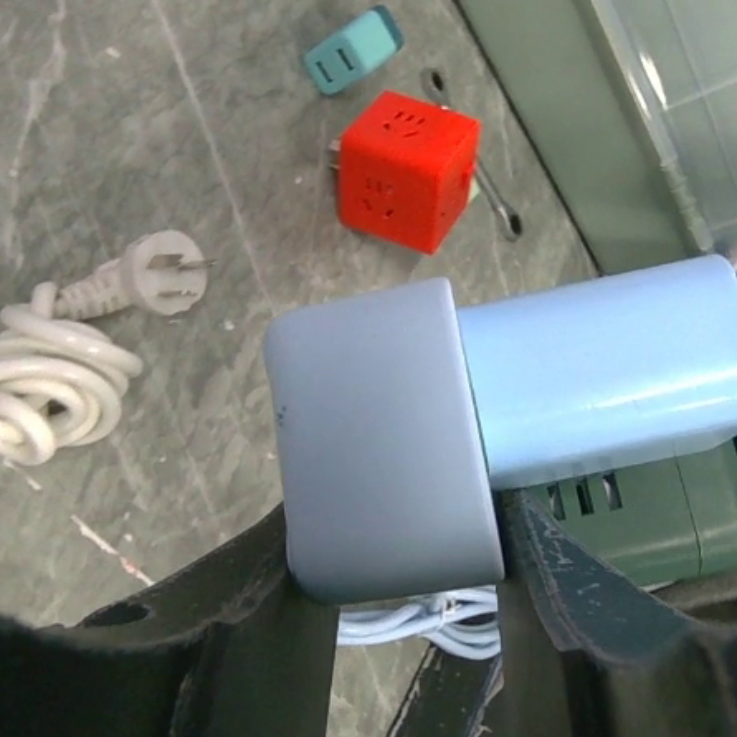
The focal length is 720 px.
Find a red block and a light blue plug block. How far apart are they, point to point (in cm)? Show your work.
Red block: pixel (410, 141), depth ~ 37.8 cm
Light blue plug block: pixel (361, 45), depth ~ 39.3 cm
Difference in the image plane ~ 6.5 cm
Depth difference = 39.3 - 37.8 = 1.5 cm
Total distance = sqrt(difference in the image plane**2 + depth difference**2) = sqrt(6.5**2 + 1.5**2) = 6.7 cm
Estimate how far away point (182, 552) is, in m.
0.320
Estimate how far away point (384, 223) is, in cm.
40.8
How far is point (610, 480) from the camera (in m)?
0.157
